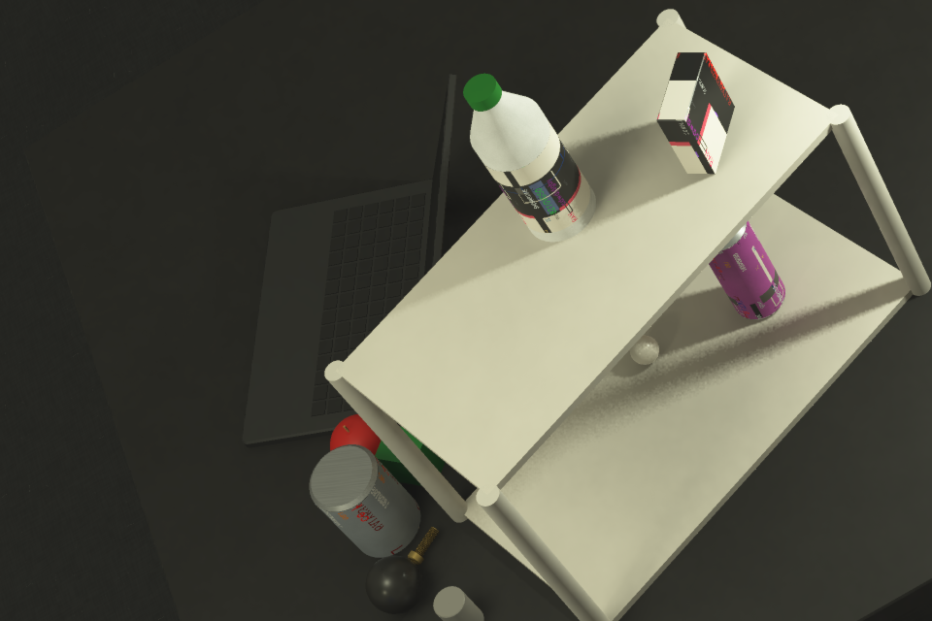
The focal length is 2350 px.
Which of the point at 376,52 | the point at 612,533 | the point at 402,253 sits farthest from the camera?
the point at 376,52

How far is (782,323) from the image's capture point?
7.504ft

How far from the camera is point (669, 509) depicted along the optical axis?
7.309 feet

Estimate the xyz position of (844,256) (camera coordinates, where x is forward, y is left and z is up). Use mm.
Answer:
(2300, -371, 53)

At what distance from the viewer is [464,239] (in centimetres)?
213.7

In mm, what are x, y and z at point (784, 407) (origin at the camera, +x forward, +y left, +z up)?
(2236, -304, -92)

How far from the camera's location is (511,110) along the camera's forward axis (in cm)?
197.8

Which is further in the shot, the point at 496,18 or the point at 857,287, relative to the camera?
the point at 496,18

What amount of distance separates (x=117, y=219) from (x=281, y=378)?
0.372 m

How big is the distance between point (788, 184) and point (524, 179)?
461 millimetres

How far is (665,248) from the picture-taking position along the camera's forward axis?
203.8 centimetres

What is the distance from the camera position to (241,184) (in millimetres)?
2701

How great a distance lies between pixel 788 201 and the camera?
2.373 metres

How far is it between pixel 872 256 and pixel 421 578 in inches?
21.23

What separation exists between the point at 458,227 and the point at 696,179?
1.688ft

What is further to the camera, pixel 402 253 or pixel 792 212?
pixel 402 253

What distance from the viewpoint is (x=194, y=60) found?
284.6 cm

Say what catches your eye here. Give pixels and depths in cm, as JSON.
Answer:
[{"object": "box", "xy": [696, 113], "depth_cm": 201.6}, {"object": "bolt", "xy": [422, 546], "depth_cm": 231.8}]
